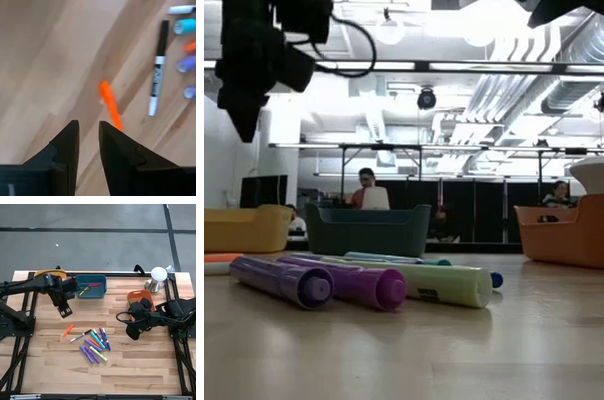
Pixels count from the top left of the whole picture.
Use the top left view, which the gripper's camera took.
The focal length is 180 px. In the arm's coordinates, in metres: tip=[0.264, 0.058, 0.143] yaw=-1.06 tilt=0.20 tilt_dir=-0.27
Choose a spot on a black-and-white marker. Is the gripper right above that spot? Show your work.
Black-and-white marker: pixel (157, 68)
Spot straight below the gripper: (68, 92)
Offset right in the picture ≈ 0.126 m
Offset up in the picture ≈ 0.033 m
Picture right, in the arm's axes = (cos(yaw), sin(yaw)) = (cos(-1.06), sin(-1.06)) = (0.489, -0.872)
Picture up, in the arm's axes = (-sin(yaw), cos(yaw)) = (0.872, 0.489)
Move = offset right × picture right + offset up × picture up = 0.126 × (0.489, -0.872) + 0.033 × (0.872, 0.489) = (0.090, -0.094) m
Goal = tip + move = (0.264, 0.058) + (0.090, -0.094) = (0.354, -0.036) m
Length of the move = √(0.090² + (-0.094)²) = 0.130 m
Lined up (within 0.02 m)? 0.130 ≥ 0.02, so no
